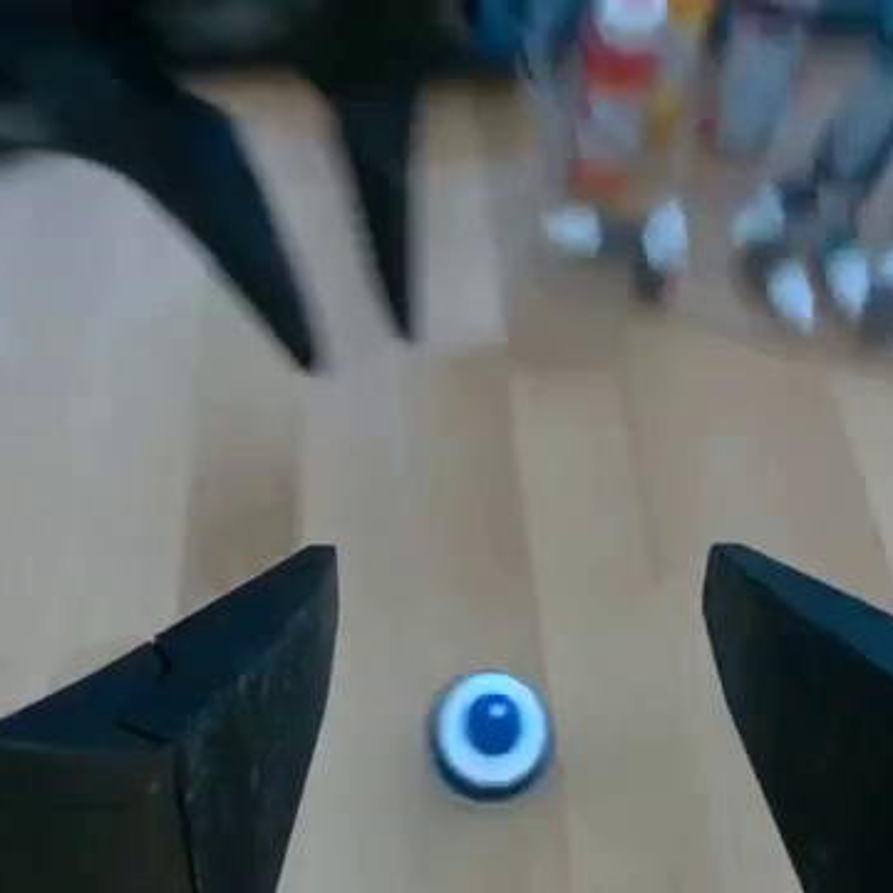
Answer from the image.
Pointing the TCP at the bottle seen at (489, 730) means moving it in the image down.
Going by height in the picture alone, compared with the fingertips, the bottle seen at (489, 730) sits lower.
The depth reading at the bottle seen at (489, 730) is 27.9 cm.
